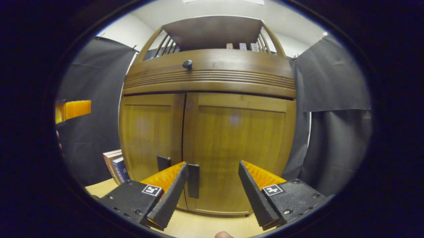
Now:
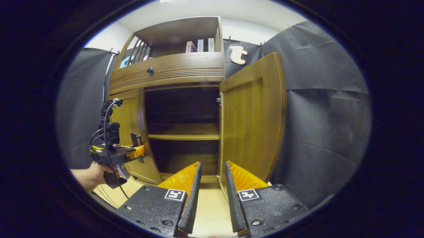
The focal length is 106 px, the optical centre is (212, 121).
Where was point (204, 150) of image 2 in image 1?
hidden
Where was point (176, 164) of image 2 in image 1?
hidden
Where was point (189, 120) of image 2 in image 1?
hidden
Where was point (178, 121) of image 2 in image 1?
hidden
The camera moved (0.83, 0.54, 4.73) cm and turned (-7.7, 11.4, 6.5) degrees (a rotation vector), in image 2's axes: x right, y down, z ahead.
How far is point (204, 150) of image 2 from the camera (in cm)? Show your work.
Match in image 1: hidden, so can't triangulate
Depth by eye ≈ 83.9 cm
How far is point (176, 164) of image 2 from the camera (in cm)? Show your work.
Match in image 1: hidden, so can't triangulate
Depth by eye ≈ 65.9 cm
